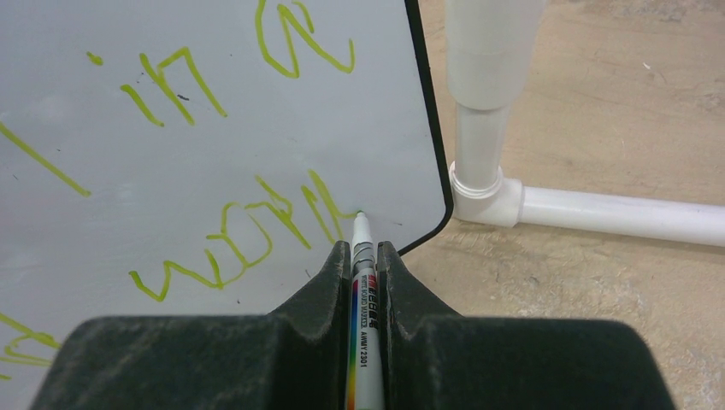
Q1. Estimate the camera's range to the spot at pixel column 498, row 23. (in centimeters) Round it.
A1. ~12 centimeters.

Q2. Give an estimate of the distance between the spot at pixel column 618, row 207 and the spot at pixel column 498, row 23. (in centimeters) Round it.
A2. ~17 centimeters.

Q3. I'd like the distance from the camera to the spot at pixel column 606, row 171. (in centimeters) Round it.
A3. ~27 centimeters.

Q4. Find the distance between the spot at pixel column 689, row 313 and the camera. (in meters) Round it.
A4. ~0.22 meters.

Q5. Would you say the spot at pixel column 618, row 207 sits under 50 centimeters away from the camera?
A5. Yep.

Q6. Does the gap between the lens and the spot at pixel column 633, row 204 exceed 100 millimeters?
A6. Yep.

